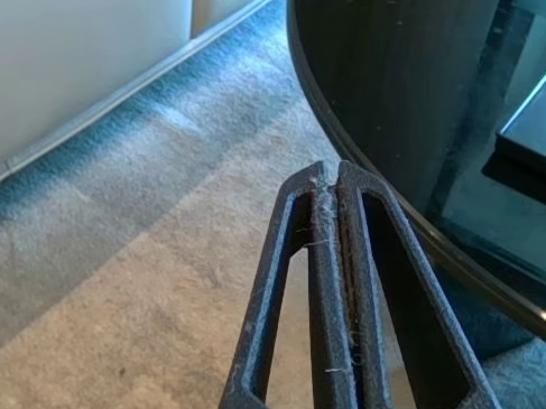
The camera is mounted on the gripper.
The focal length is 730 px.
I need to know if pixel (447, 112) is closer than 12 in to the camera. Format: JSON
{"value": false}
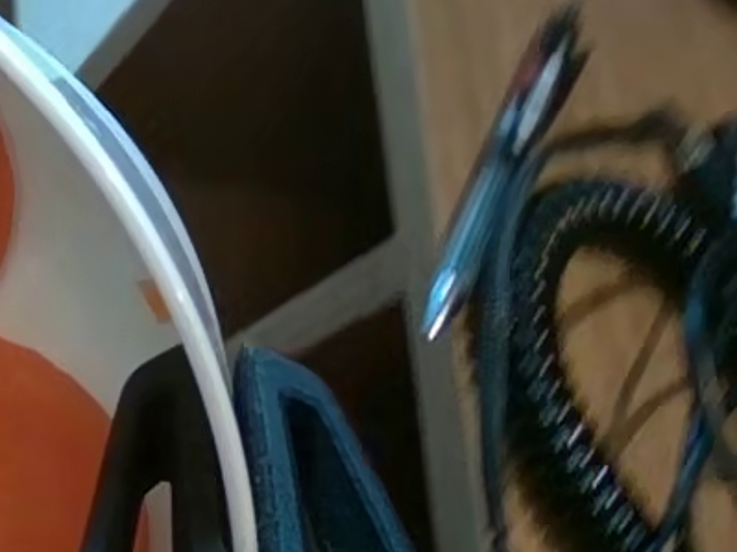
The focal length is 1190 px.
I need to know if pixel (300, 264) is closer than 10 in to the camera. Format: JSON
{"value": false}
